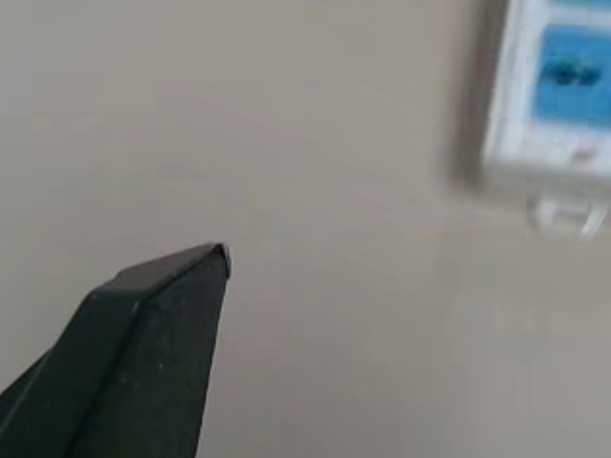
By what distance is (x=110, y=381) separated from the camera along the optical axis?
7.0 cm

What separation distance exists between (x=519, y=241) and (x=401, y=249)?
0.037m

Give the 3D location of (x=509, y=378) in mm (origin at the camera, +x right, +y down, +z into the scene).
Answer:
(60, 44, 220)

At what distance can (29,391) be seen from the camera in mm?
69

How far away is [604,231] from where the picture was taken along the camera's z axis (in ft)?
0.751

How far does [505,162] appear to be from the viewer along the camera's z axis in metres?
0.210

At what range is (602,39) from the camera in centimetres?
20.8

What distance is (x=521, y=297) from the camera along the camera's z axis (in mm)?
229

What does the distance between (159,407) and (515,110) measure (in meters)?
0.159

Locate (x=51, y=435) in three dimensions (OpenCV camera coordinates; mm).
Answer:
(-20, 17, 65)

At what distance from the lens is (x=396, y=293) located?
237mm

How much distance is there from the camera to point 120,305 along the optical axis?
79 millimetres

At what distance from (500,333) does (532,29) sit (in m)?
0.091

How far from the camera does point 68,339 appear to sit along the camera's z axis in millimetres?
75

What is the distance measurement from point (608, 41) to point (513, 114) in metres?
0.035

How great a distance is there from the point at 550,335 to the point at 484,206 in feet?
0.151

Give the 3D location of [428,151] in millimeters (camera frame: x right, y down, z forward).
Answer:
(41, -26, 251)
